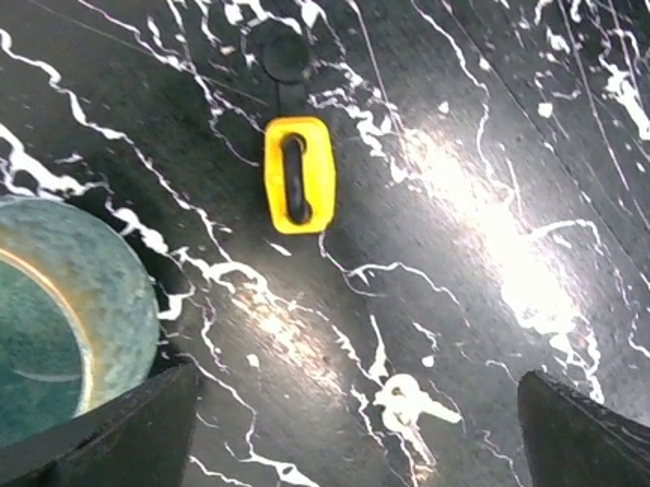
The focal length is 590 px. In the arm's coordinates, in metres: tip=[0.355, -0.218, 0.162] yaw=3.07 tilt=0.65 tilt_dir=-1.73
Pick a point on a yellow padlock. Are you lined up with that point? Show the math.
Yellow padlock: pixel (298, 157)
Where the gripper would land, going straight down: (338, 279)
Gap right in the picture ≈ -0.017 m
Gap up in the picture ≈ 0.058 m
Picture right, in the arm's axes = (cos(yaw), sin(yaw)) = (cos(3.07), sin(3.07)) = (-0.997, 0.072)
Picture up, in the arm's axes = (-sin(yaw), cos(yaw)) = (-0.072, -0.997)
Move = gap right · picture right + gap up · picture up = -0.017 · (-0.997, 0.072) + 0.058 · (-0.072, -0.997) = (0.013, -0.059) m
Target = tip + move = (0.355, -0.218) + (0.013, -0.059) = (0.368, -0.277) m
Length of the move = √(0.013² + (-0.059)²) = 0.060 m
Lined up (within 0.02 m)? 0.060 ≥ 0.02, so no
